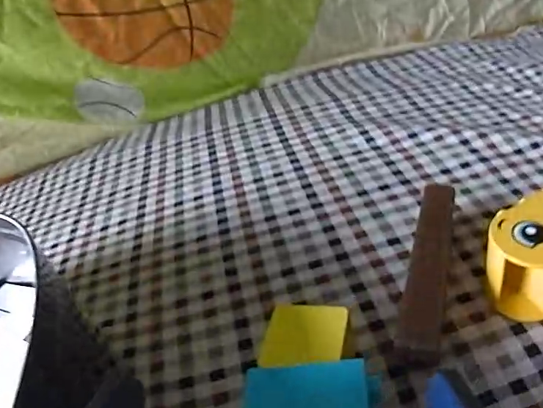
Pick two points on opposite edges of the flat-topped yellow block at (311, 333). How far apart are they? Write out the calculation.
True size ~ 3.0 cm
Edges: (263, 336), (347, 332)
Apparent size = sqrt((347 - 263)**2 + (336 - 332)**2) = 84 px
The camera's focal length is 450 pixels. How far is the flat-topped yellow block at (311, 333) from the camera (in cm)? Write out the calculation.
Depth = focal length * true size / apparent size = 450 * 3.0 / 84 = 16.1 cm
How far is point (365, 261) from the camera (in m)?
0.214
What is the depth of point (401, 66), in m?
0.409
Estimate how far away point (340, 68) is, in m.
0.424
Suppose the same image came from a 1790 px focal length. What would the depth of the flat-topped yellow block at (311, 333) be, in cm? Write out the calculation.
Depth = focal length * true size / apparent size = 1790 * 3.0 / 84 = 63.9 cm
